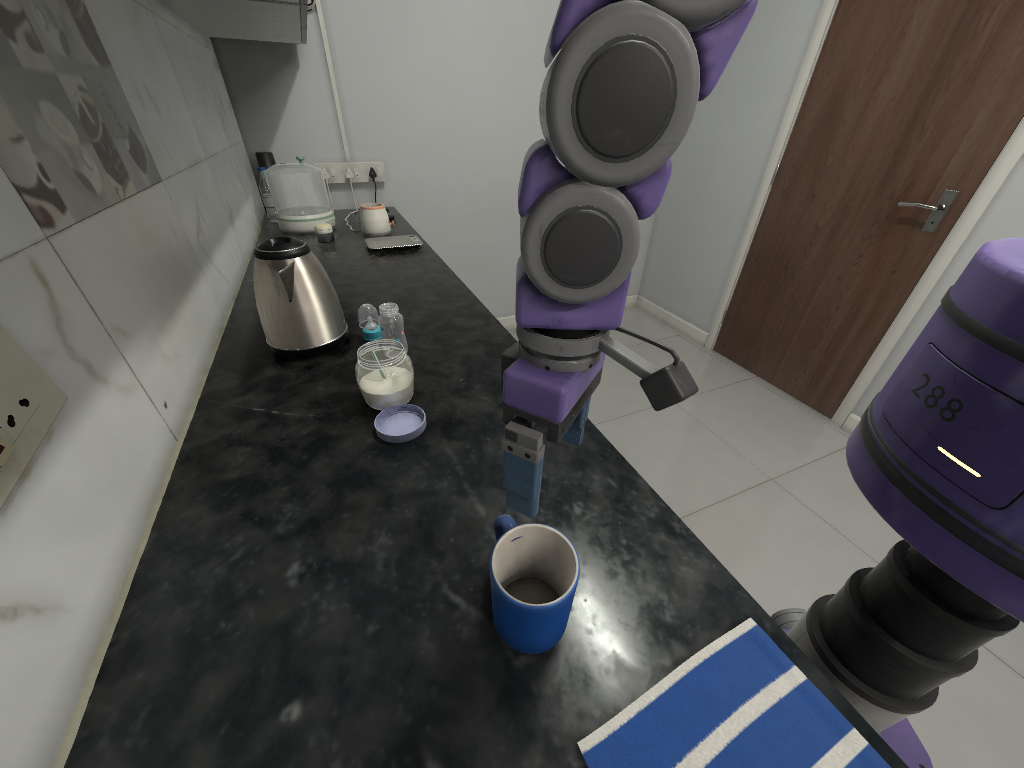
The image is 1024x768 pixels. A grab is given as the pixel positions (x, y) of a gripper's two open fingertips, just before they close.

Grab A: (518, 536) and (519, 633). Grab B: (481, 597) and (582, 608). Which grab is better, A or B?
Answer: B

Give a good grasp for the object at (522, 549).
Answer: [[483, 591], [582, 590]]

